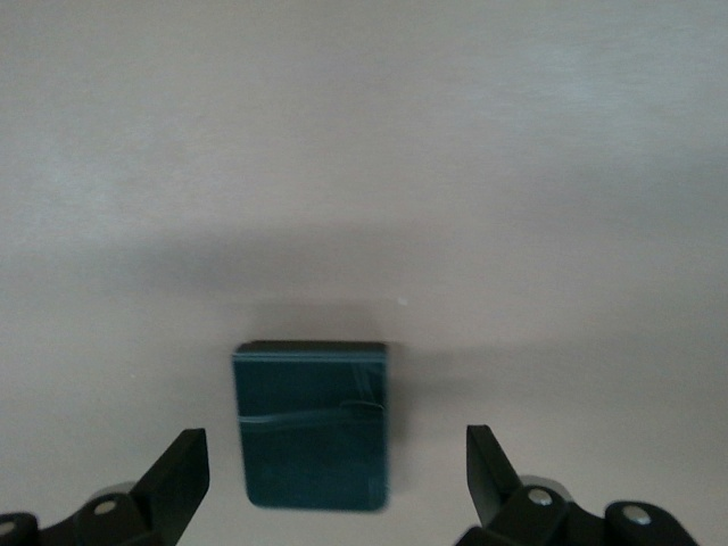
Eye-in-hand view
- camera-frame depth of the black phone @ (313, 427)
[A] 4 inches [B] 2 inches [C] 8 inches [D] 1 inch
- C
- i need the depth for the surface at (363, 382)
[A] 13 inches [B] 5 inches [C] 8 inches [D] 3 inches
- C
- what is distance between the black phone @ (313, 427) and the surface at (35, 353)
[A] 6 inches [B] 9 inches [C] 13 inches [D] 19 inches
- A
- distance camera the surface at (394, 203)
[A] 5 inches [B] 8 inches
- B
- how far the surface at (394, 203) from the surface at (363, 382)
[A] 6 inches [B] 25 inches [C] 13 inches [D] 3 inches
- D
